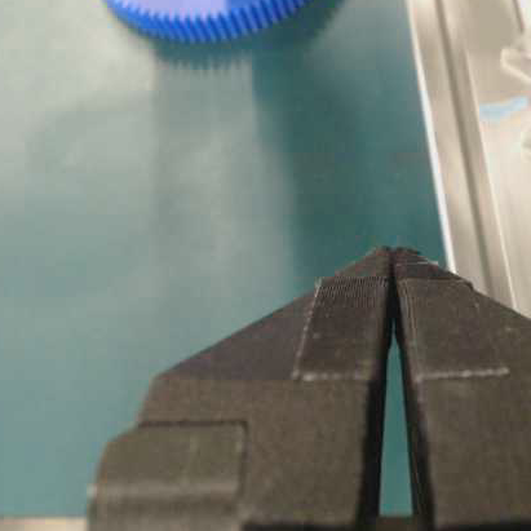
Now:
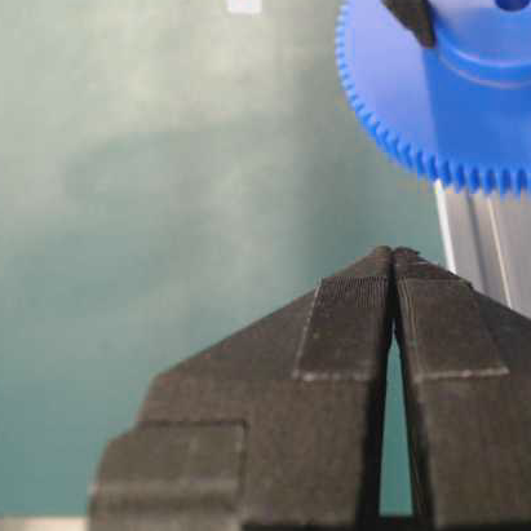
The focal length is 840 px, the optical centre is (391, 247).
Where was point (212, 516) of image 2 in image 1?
on the gripper
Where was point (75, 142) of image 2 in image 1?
[39, 110]
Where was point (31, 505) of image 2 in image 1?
[5, 511]
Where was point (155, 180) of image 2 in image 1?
[127, 152]
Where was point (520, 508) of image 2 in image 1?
on the gripper
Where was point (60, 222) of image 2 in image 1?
[25, 200]
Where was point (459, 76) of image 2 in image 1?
moved
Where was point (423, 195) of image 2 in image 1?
[418, 169]
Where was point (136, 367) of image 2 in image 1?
[112, 360]
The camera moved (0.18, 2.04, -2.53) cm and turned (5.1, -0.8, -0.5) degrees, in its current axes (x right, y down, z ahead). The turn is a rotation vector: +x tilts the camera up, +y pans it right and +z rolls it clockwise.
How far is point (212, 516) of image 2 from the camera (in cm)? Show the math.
Match in image 1: it moves with the camera, so can't triangulate
Depth ≈ 7.6 cm
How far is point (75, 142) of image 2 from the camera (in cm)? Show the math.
Match in image 1: (39, 110)
Lens distortion: small
Without the rotation = (39, 110) rotated by (-5.1, 0.8, 0.5) degrees = (57, 183)
Parallax in y = 183 - 142 = 41 px
Pixels from centre = 183 - 247 = -64 px
Depth = (focal length × move down - pixels from centre × move ahead) / parallax = (840 × 2.04 - (-64) × (-2.53)) / 41 = (1713.6 - 161.92) / 41 = 1551.68 / 41 = 37.8 cm
